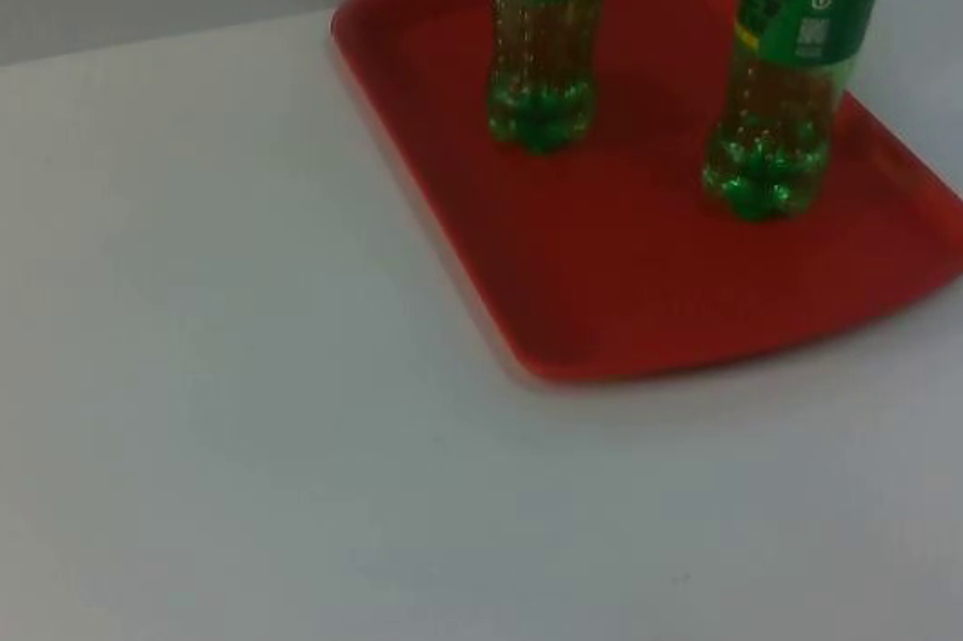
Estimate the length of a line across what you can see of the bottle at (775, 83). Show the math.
Actual size ≈ 5.3 cm
Edges: (730, 72), (839, 99)
Apparent size = √((839 - 730)² + (99 - 72)²) = 112 px
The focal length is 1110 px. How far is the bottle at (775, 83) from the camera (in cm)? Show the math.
Depth = focal length × actual size / apparent size = 1110 × 5.3 / 112 = 52.5 cm
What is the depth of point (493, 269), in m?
0.564
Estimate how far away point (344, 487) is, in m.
0.485
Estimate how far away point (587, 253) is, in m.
0.574
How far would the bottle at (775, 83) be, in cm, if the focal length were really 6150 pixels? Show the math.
Depth = focal length × actual size / apparent size = 6150 × 5.3 / 112 = 291.0 cm
